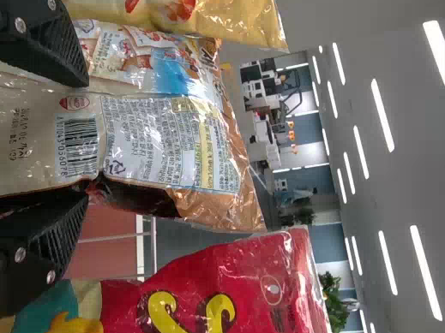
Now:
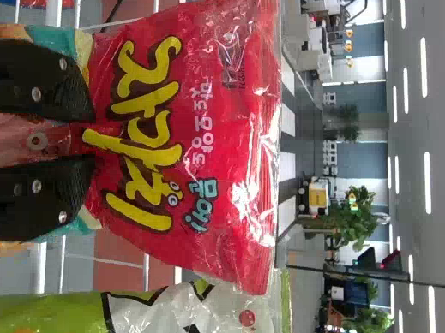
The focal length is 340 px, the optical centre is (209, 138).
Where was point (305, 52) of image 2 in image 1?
[254, 144]
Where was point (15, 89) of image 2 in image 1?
on the gripper
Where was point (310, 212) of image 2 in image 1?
hidden
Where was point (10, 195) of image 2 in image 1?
on the gripper
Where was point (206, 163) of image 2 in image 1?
out of view
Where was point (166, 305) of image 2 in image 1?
out of view
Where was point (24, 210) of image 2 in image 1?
on the gripper
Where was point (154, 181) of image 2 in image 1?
out of view
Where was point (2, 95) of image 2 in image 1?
on the gripper
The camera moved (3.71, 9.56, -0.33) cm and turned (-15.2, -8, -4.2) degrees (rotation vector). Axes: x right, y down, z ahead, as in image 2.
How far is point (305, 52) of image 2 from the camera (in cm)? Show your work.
In image 1: (254, 144)
Lens distortion: small
With the camera's turn undone = (254, 144) rotated by (15.2, 8, 4.2) degrees = (309, 56)
Shift in x = 309 - 305 = 4 px, too small to triangulate
Depth by eye ≈ 646.3 cm
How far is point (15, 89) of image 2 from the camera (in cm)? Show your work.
In image 1: it moves with the camera, so can't triangulate
Depth by eye ≈ 11.9 cm
